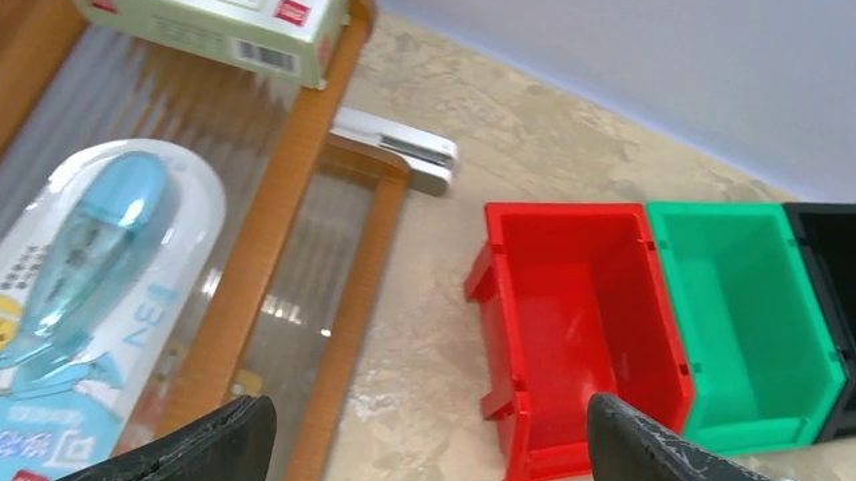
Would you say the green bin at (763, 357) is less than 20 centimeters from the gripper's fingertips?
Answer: no
